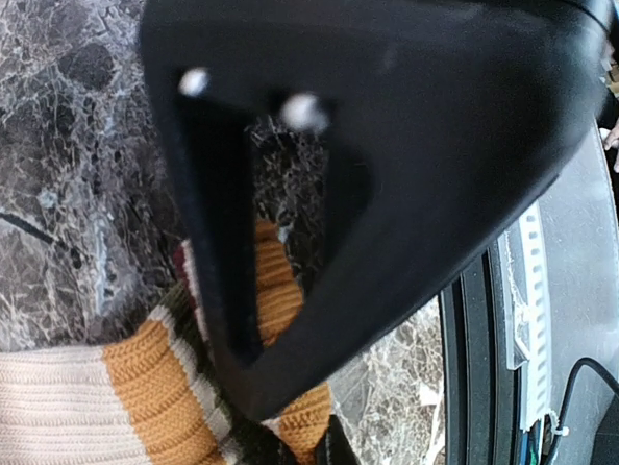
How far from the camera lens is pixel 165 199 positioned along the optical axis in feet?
0.30

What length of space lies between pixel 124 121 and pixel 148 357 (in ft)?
0.20

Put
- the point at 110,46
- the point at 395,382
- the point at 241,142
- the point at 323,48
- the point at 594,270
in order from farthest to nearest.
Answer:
the point at 594,270 > the point at 395,382 > the point at 110,46 > the point at 241,142 > the point at 323,48

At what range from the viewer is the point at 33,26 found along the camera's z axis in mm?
72

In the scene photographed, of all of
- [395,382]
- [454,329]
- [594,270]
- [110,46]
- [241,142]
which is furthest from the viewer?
[594,270]

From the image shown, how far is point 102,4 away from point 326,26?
0.325 ft

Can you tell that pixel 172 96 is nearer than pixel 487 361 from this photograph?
Yes

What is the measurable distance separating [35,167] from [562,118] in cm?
10.3

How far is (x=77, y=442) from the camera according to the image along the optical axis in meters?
0.06

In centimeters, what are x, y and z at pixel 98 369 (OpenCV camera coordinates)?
(-4.6, 3.0, 6.5)

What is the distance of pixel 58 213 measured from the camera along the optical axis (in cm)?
7.5

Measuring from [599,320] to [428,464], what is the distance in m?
0.32

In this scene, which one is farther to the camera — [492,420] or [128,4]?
[492,420]

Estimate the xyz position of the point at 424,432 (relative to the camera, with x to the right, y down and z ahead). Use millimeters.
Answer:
(50, 85, 131)

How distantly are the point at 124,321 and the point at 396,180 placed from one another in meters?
0.08

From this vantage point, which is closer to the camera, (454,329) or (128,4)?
(128,4)

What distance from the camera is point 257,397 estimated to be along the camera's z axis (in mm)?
72

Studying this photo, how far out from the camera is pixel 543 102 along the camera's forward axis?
23 millimetres

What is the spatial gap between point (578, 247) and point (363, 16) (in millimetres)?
341

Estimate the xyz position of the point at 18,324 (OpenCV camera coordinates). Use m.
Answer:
(-0.071, 0.022, 0.065)

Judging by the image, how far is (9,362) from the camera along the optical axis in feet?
0.19

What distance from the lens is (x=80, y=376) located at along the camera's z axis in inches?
2.51

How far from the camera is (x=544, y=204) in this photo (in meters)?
0.22
